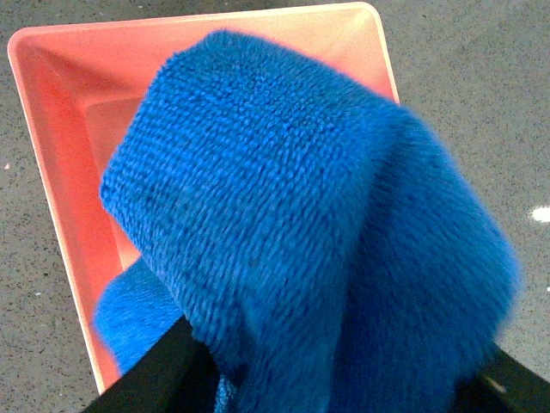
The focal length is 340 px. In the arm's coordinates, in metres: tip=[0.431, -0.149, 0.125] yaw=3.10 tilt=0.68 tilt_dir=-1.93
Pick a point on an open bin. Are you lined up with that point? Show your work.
Open bin: pixel (60, 155)
Spot straight below the gripper: (302, 287)
Offset right in the picture ≈ -0.116 m
Offset up in the picture ≈ 0.071 m
Picture right, in the arm's axes = (cos(yaw), sin(yaw)) = (cos(3.10), sin(3.10)) = (-0.999, 0.042)
Picture up, in the arm's axes = (-sin(yaw), cos(yaw)) = (-0.042, -0.999)
Move = offset right × picture right + offset up × picture up = -0.116 × (-0.999, 0.042) + 0.071 × (-0.042, -0.999) = (0.113, -0.076) m
Goal = tip + move = (0.431, -0.149) + (0.113, -0.076) = (0.544, -0.225) m
Length of the move = √(0.113² + (-0.076)²) = 0.136 m
Lined up (within 0.02 m)? 0.136 ≥ 0.02, so no
